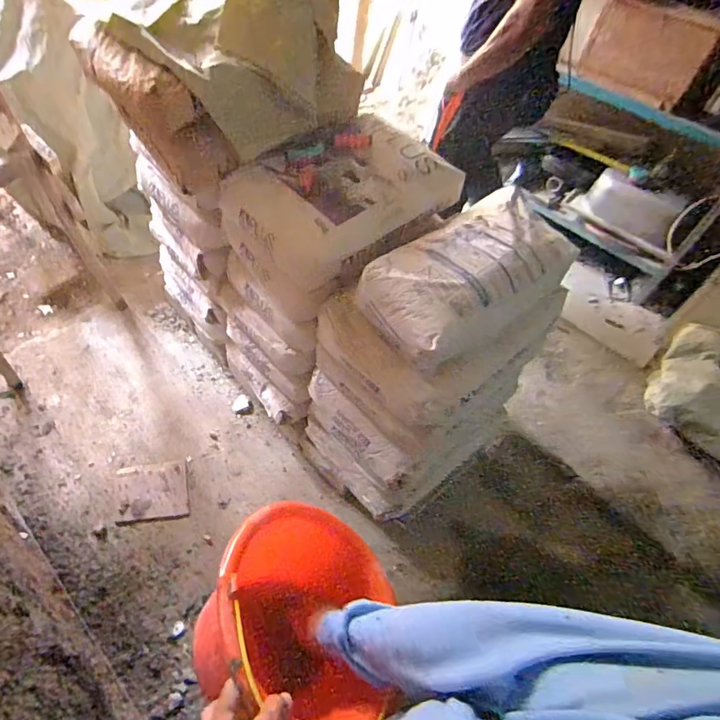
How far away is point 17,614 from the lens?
0.841 meters

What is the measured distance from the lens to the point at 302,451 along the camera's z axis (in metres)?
1.536

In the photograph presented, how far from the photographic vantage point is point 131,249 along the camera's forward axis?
2.087 meters

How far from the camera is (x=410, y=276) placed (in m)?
1.013

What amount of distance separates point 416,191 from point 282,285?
43.8 cm

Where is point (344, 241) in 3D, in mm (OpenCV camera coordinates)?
(-42, -276, 1115)

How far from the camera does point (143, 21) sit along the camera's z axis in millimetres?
994

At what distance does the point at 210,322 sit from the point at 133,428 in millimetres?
456

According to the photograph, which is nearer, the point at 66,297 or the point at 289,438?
the point at 289,438

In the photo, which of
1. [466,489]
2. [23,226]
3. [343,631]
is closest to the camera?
[343,631]

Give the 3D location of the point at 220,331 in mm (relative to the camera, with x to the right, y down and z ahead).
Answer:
(-476, -95, 1554)

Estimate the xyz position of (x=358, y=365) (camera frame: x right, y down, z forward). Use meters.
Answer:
(-0.008, 0.014, 1.104)

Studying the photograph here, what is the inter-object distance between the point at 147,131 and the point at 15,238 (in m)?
1.434

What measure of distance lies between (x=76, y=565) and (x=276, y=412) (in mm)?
732

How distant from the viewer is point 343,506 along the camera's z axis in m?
1.478

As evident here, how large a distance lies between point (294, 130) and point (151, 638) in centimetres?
138.5

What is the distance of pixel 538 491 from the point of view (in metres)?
1.500

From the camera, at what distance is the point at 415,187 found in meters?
1.263

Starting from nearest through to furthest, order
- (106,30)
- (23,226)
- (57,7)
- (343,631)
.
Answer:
1. (343,631)
2. (106,30)
3. (57,7)
4. (23,226)

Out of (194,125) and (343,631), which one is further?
(194,125)

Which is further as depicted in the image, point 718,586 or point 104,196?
point 104,196

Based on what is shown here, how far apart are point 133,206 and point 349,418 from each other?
4.946 feet

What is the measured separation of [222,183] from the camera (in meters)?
1.138
